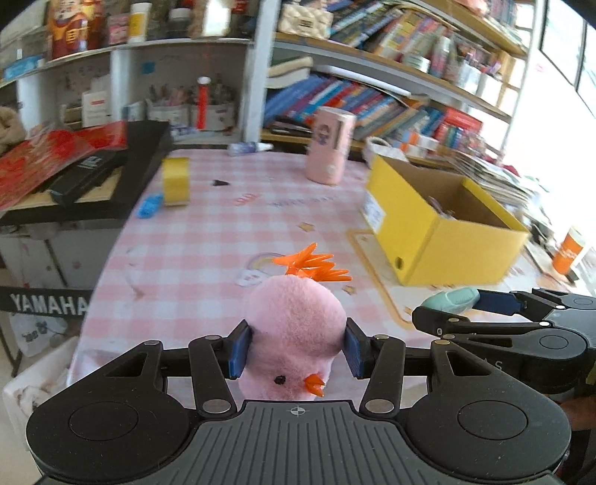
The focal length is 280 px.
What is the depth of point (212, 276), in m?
0.333
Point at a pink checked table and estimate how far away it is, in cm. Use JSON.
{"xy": [223, 231], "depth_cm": 40.9}
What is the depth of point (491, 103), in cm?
70.4
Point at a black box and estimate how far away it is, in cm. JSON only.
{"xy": [86, 175], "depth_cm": 39.1}
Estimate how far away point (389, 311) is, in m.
0.338
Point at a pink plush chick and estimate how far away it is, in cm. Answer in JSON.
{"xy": [294, 328], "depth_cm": 11.8}
